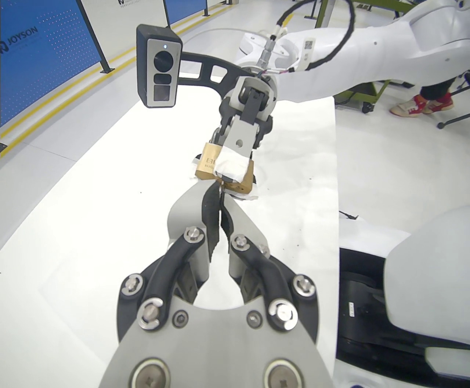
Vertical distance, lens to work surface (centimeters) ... 30
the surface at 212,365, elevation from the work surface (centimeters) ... 23
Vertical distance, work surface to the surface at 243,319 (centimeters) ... 23
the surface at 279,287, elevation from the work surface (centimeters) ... 22
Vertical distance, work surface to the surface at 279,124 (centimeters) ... 0
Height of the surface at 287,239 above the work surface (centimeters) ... 0
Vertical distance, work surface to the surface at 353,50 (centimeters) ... 21
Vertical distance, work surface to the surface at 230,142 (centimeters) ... 21
